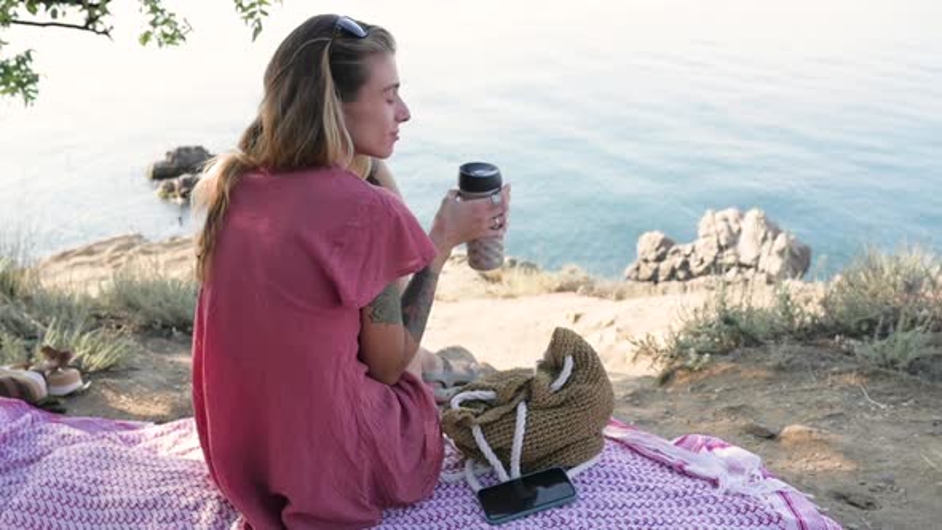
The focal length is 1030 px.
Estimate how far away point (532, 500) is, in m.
2.777
